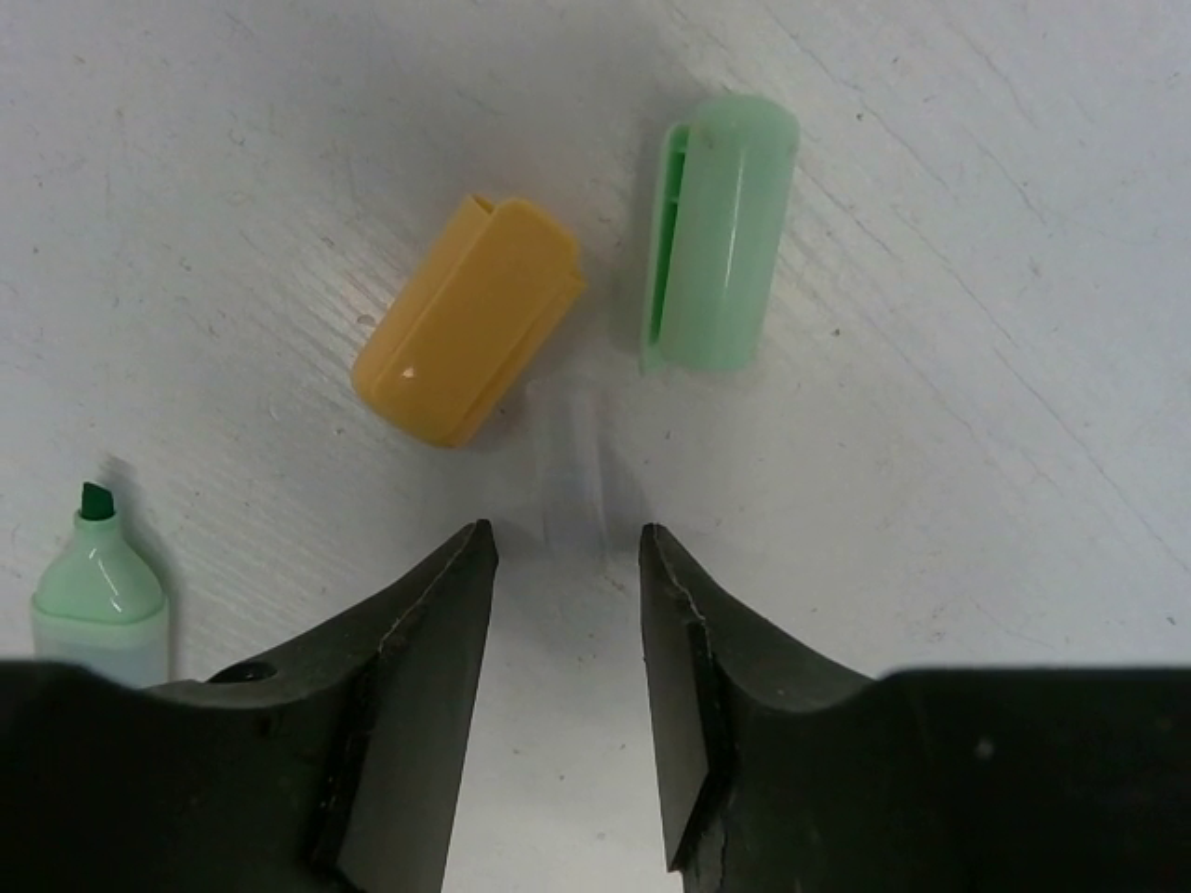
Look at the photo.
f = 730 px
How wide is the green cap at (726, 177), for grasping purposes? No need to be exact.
2 centimetres
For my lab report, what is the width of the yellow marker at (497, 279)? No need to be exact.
2 centimetres
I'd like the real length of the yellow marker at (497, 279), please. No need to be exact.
4 centimetres
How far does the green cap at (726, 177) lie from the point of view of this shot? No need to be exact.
11 centimetres
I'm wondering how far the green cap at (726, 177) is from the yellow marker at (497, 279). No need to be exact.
4 centimetres
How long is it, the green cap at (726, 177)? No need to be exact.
4 centimetres
